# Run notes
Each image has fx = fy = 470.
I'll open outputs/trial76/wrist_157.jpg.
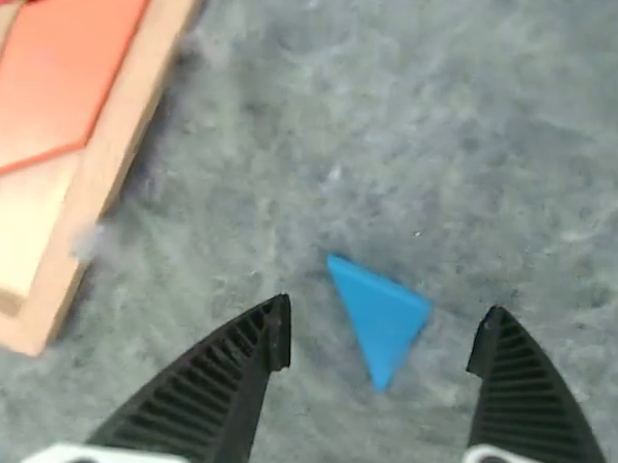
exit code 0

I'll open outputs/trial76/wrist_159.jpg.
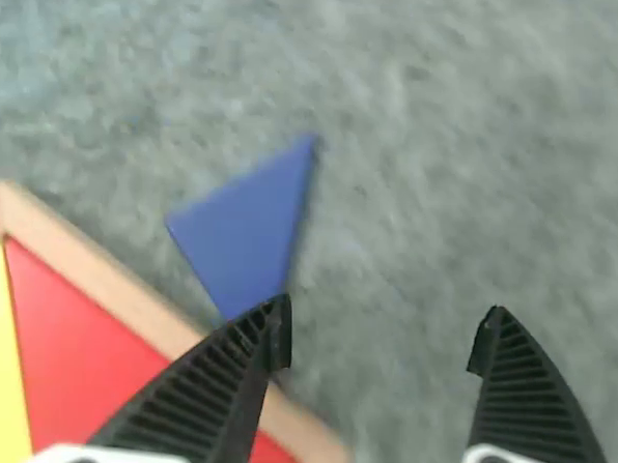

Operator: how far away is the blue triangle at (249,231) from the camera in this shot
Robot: Approx. 5.0 inches
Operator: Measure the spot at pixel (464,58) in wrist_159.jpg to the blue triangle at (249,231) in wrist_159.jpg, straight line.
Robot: Approx. 3.3 inches
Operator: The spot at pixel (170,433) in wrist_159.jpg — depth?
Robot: Approx. 3.3 inches
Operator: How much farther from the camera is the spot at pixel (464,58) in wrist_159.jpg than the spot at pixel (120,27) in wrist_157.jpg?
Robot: 1.0 inches
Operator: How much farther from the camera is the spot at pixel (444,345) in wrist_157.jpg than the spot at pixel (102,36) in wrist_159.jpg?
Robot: 0.9 inches
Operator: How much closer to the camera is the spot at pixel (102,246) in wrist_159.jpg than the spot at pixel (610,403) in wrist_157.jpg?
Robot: 1.2 inches
